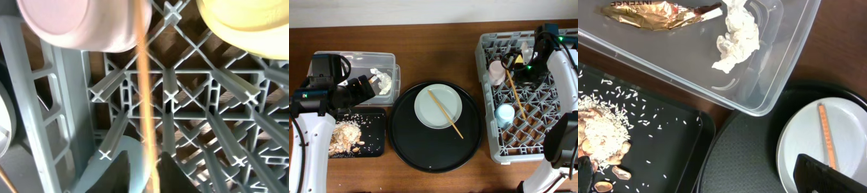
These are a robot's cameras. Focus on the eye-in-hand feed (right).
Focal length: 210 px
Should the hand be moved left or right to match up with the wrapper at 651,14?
left

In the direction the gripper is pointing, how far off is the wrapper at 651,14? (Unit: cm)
22.5

